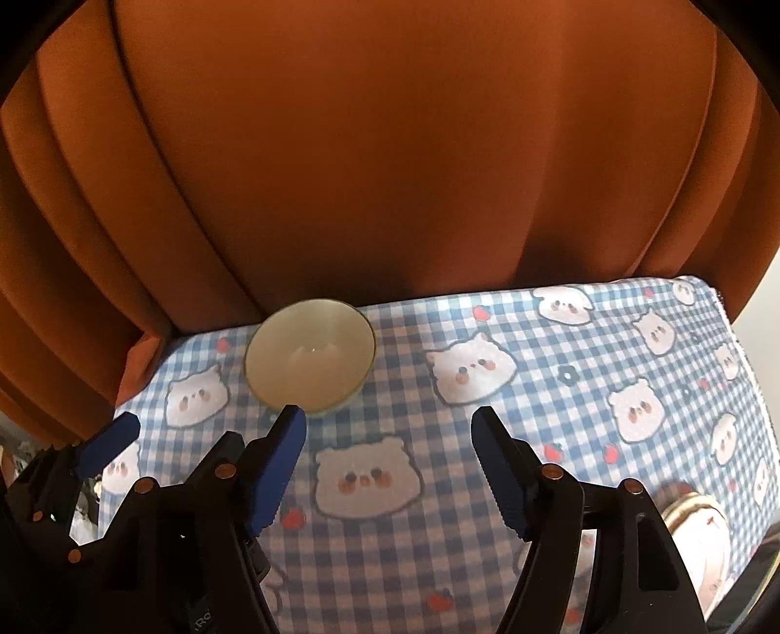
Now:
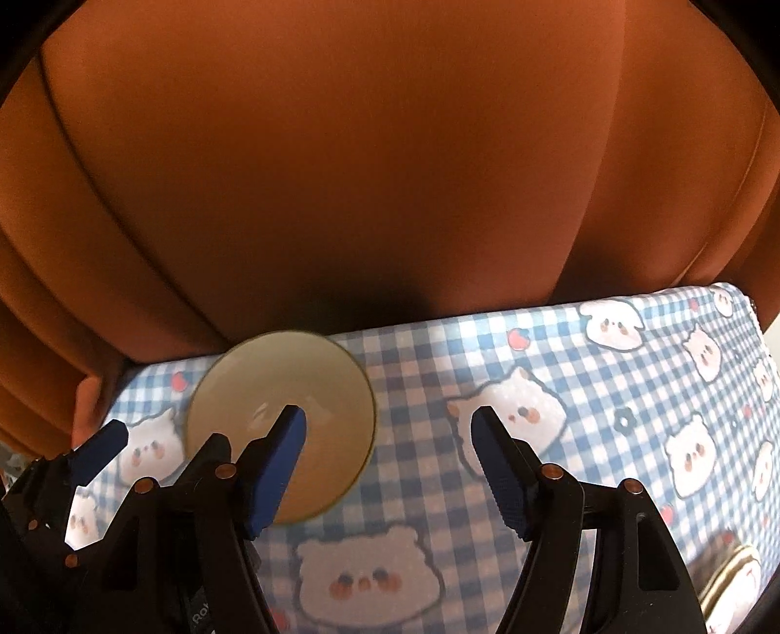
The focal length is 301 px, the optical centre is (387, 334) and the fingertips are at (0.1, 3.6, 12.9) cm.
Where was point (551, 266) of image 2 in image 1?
[505, 259]
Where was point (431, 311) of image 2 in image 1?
[415, 290]
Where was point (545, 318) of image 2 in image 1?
[503, 298]
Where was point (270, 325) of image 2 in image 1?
[296, 297]
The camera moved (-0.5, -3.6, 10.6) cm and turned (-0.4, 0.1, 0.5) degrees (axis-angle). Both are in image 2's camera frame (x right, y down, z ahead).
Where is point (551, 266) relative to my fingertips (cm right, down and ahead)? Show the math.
Same point in image 1: (505, 259)
Lens distortion: too large to triangulate
Depth by eye ≈ 24.7 cm
Right of the camera ≈ 15.4 cm
Down from the camera ≈ -6.4 cm
From the fingertips = (right, down, depth) - fingertips = (15.4, -6.4, 24.7) - (0.1, 3.6, 12.9) = (15.3, -10.0, 11.8) cm
Between the fingers? no
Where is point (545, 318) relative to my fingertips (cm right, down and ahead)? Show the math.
Same point in image 1: (503, 298)
Lens distortion: too large to triangulate
Depth by eye ≈ 27.2 cm
Right of the camera ≈ 15.9 cm
Down from the camera ≈ -1.6 cm
From the fingertips = (right, down, depth) - fingertips = (15.9, -1.6, 27.2) - (0.1, 3.6, 12.9) = (15.8, -5.2, 14.3) cm
Between the fingers? no
